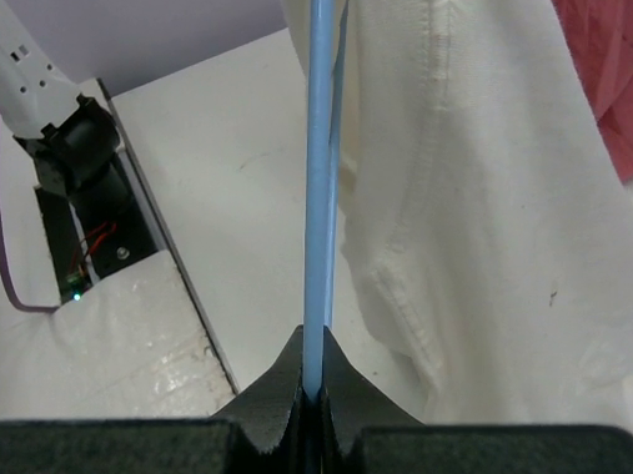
In camera coordinates, the spot at (125, 233) has a depth of 56.8 cm.
From the lens, the spot at (36, 246) is about 58.3 cm away.
The estimated depth of the spot at (23, 248) from the camera is 58.3 cm.
The Euclidean distance from the spot at (23, 248) to the spot at (175, 401) measures 29.8 cm.
The spot at (277, 318) has a depth from the camera of 48.4 cm.
The scene depth at the spot at (134, 363) is 46.7 cm.
The distance between the lens and the spot at (175, 401) is 43.9 cm.
